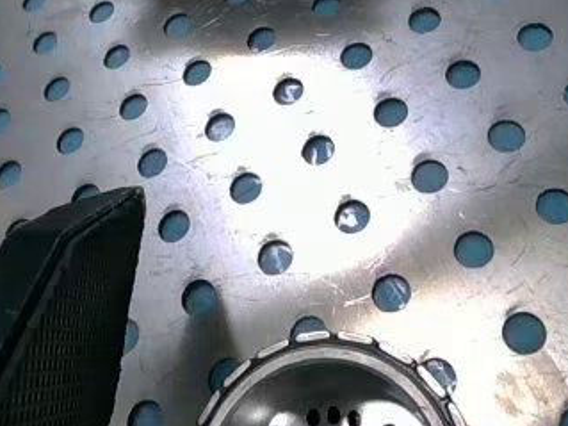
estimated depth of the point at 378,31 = 13.4 centimetres
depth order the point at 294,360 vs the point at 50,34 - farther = the point at 50,34
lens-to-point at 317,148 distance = 12.9 centimetres
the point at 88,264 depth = 8.1 centimetres
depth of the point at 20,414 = 6.5 centimetres
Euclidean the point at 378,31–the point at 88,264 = 7.9 centimetres
